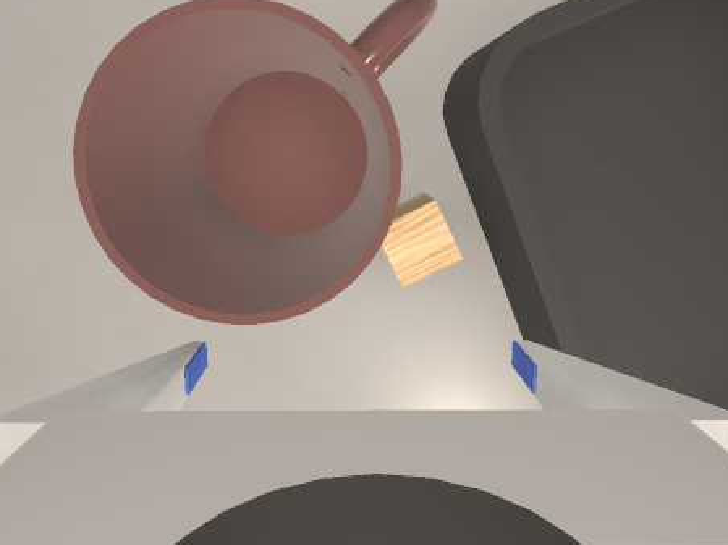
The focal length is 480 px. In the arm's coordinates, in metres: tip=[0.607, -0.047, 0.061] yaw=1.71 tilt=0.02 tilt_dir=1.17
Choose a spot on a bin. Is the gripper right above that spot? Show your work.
Bin: at (694, 180)
Spot straight below the gripper: (352, 271)
Offset right in the picture ≈ 0.167 m
Offset up in the picture ≈ 0.045 m
Picture right, in the arm's axes = (cos(yaw), sin(yaw)) = (cos(1.71), sin(1.71)) = (-0.139, 0.990)
Picture up, in the arm's axes = (-sin(yaw), cos(yaw)) = (-0.990, -0.139)
Move = offset right * picture right + offset up * picture up = 0.167 * (-0.139, 0.990) + 0.045 * (-0.990, -0.139) = (-0.068, 0.159) m
New position = tip + move = (0.607, -0.047) + (-0.068, 0.159) = (0.539, 0.112) m
Length of the move = sqrt((-0.068)^2 + 0.159^2) = 0.173 m
Lined up (within 0.02 m)? 0.173 >= 0.02, so no
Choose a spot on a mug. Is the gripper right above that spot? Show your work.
Mug: at (245, 154)
Spot straight below the gripper: (352, 271)
Offset right in the picture ≈ -0.050 m
Offset up in the picture ≈ 0.060 m
Picture right, in the arm's axes = (cos(yaw), sin(yaw)) = (cos(1.71), sin(1.71)) = (-0.139, 0.990)
Picture up, in the arm's axes = (-sin(yaw), cos(yaw)) = (-0.990, -0.139)
Move = offset right * picture right + offset up * picture up = -0.050 * (-0.139, 0.990) + 0.060 * (-0.990, -0.139) = (-0.052, -0.058) m
New position = tip + move = (0.607, -0.047) + (-0.052, -0.058) = (0.555, -0.105) m
Length of the move = sqrt((-0.052)^2 + (-0.058)^2) = 0.078 m
Lined up (within 0.02 m)? 0.078 >= 0.02, so no
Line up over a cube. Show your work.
Cube: at (419, 241)
Spot straight below the gripper: (352, 271)
Offset right in the picture ≈ 0.029 m
Offset up in the picture ≈ 0.022 m
Picture right, in the arm's axes = (cos(yaw), sin(yaw)) = (cos(1.71), sin(1.71)) = (-0.139, 0.990)
Picture up, in the arm's axes = (-sin(yaw), cos(yaw)) = (-0.990, -0.139)
Move = offset right * picture right + offset up * picture up = 0.029 * (-0.139, 0.990) + 0.022 * (-0.990, -0.139) = (-0.026, 0.026) m
New position = tip + move = (0.607, -0.047) + (-0.026, 0.026) = (0.581, -0.021) m
Length of the move = sqrt((-0.026)^2 + 0.026^2) = 0.037 m
Lined up before the move (within 0.02 m)? 0.037 >= 0.02, so no
